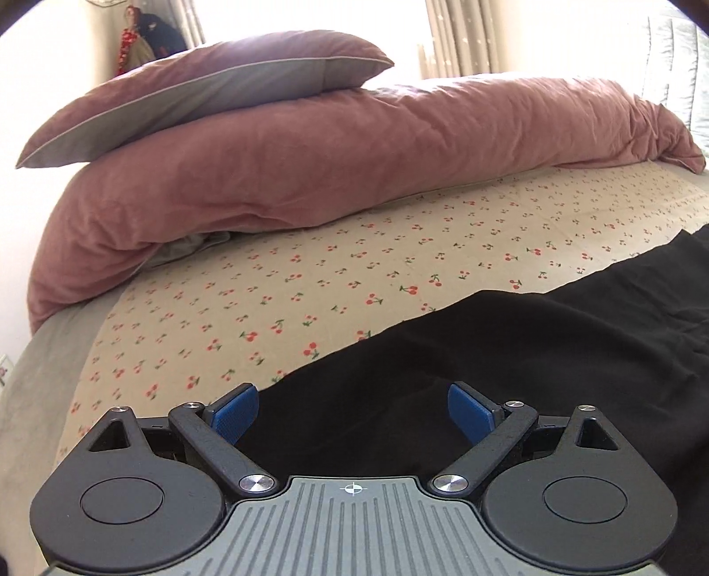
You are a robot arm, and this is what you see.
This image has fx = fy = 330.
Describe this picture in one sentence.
A gripper faces a large piece of black fabric lying on a cream cloth with a red cherry pattern, with a bunched-up pink cover and a pillow behind it.

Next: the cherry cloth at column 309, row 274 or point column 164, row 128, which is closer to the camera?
cherry cloth at column 309, row 274

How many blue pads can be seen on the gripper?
Two

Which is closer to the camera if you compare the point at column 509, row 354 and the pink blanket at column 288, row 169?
point at column 509, row 354

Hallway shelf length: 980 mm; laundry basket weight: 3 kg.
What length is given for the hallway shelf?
The hallway shelf is 980 mm long.

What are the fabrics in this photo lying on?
A bed

